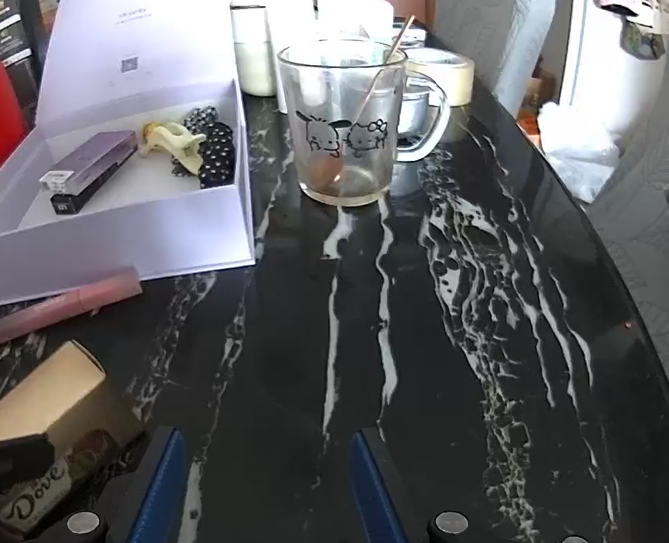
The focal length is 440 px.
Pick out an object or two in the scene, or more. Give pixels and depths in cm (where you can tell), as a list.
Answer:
- glass mug [345,122]
- carton [43,399]: 14.3 cm

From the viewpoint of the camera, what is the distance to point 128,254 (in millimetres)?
248

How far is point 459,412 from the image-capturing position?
19.5 cm

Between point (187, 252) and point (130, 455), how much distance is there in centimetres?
12.9

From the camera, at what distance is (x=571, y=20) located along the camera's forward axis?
145.2 cm

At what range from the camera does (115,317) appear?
239 millimetres

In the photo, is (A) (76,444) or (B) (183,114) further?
(B) (183,114)

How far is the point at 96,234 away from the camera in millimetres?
234

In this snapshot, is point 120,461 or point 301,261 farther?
point 301,261

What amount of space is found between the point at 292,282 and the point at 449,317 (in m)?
0.094

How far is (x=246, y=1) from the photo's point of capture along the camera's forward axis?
1.351ft

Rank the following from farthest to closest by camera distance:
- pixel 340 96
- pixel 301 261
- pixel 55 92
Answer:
pixel 55 92
pixel 301 261
pixel 340 96

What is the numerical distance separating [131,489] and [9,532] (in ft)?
0.385

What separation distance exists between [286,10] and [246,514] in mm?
424

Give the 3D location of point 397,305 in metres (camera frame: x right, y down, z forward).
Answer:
(0.036, 0.019, 0.246)

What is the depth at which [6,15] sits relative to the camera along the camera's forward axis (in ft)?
1.085

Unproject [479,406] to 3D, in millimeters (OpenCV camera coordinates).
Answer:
(72, 63, 197)

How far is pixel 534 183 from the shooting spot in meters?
0.352
